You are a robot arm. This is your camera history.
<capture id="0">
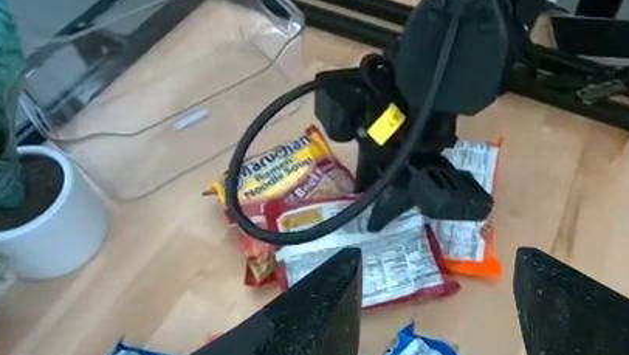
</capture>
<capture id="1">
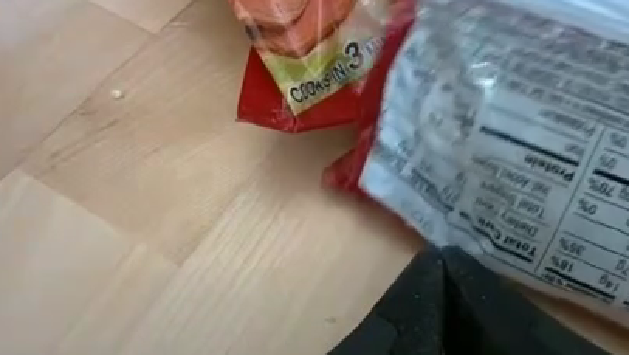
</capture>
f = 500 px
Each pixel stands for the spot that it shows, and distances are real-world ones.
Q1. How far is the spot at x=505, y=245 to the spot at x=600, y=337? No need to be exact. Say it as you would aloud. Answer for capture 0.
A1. four hundred nineteen millimetres

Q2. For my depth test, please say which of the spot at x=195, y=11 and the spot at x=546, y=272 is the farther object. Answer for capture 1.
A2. the spot at x=195, y=11

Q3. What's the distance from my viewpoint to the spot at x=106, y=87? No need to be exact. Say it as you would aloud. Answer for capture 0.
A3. six hundred twenty-nine millimetres

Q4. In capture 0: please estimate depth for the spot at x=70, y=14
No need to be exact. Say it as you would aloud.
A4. two thousand two hundred eighteen millimetres

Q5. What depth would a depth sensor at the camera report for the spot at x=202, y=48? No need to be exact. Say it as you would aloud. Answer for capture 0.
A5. six hundred fifty-eight millimetres

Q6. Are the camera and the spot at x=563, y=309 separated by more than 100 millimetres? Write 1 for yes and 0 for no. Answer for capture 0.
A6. 0

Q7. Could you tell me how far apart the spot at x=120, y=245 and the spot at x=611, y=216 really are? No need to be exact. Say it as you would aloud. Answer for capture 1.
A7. one hundred six millimetres

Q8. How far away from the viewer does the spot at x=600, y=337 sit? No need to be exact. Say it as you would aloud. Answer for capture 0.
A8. sixty-four millimetres

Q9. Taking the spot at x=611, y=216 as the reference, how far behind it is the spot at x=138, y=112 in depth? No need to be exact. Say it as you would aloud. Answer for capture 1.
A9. forty-four millimetres

